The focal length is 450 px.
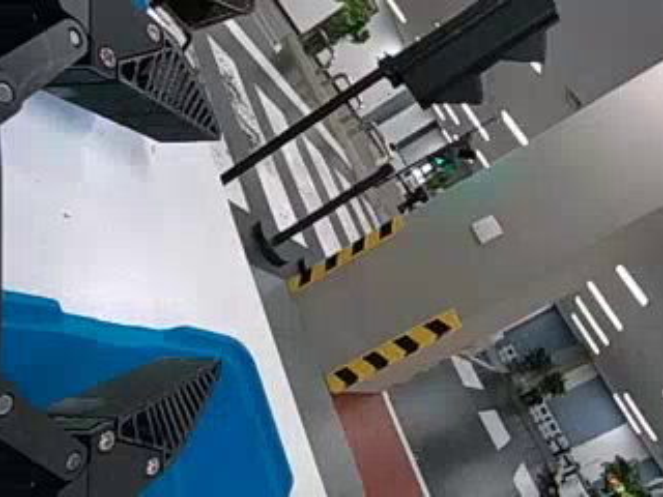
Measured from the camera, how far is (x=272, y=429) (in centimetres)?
34.7

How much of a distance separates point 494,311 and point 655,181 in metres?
1.004

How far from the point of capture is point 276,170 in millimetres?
3832

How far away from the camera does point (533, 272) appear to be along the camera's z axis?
212.3 centimetres

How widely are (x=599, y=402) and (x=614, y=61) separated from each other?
9.635 meters

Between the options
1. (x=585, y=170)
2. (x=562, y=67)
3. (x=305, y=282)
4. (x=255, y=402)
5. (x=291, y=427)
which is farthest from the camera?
(x=562, y=67)

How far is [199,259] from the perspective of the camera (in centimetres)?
54.0

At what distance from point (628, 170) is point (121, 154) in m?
2.302

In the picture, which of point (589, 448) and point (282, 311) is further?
point (589, 448)

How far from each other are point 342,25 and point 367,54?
0.751 m

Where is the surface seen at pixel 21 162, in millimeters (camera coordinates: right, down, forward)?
(-247, -69, 387)

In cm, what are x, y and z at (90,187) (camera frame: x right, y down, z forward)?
(-22.2, -5.7, 44.1)

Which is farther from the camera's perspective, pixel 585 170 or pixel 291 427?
pixel 585 170

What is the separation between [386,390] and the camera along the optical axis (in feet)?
10.876

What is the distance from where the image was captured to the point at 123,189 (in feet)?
1.584

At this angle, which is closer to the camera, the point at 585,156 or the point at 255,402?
the point at 255,402

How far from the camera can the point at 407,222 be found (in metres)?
2.534

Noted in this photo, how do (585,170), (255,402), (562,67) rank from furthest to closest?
(562,67) > (585,170) > (255,402)

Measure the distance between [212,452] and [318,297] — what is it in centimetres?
231.2

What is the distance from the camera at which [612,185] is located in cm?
207.2

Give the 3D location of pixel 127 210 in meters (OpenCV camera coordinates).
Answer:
(-0.202, -0.038, 0.471)

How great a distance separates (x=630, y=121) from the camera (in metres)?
2.126

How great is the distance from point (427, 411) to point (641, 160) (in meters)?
2.808
